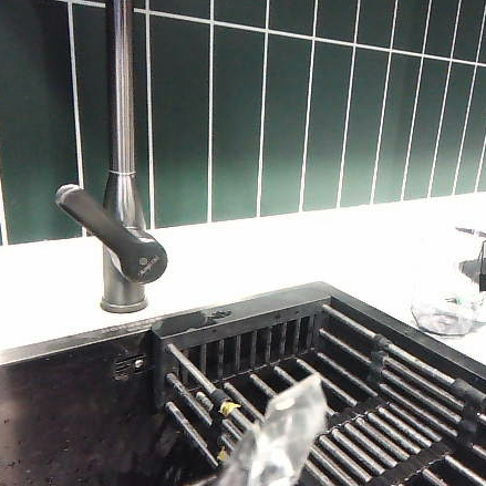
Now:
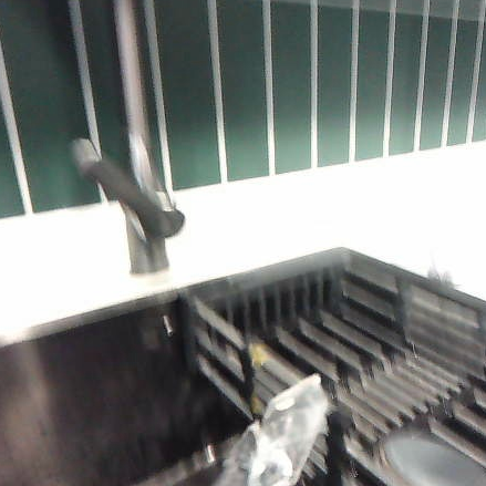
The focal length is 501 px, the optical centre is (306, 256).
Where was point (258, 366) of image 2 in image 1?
[226, 412]
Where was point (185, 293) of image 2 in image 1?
[157, 325]
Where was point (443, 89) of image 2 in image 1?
[431, 136]
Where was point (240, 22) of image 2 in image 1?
[238, 55]
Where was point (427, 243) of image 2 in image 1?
[408, 287]
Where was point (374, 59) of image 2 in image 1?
[368, 98]
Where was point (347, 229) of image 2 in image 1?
[328, 266]
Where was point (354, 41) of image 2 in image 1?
[349, 80]
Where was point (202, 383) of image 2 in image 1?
[168, 420]
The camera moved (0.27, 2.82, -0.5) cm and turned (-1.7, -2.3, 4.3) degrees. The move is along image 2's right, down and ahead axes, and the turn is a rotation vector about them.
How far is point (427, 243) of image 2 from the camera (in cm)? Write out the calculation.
Same point in image 1: (408, 287)
Lens distortion: small
Corrected for the turn = (408, 287) rotated by (1.7, 2.3, -4.3) degrees = (430, 264)
Parallax in y = 264 - 243 = 21 px
Pixels from centre = 264 - 256 = 8 px
Depth = (focal length * move down - pixels from centre * move ahead) / parallax = (501 * 2.82 - 8 * (-0.5)) / 21 = (1412.82 - (-4)) / 21 = 1416.82 / 21 = 67.5 cm
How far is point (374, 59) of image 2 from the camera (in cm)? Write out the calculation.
Same point in image 1: (368, 98)
Lens distortion: small
Corrected for the turn = (368, 98) rotated by (1.7, 2.3, -4.3) degrees = (376, 76)
Parallax in y = 76 - 59 = 17 px
Pixels from centre = 76 - 256 = -180 px
Depth = (focal length * move down - pixels from centre * move ahead) / parallax = (501 * 2.82 - (-180) * (-0.5)) / 17 = (1412.82 - 90) / 17 = 1322.82 / 17 = 77.8 cm
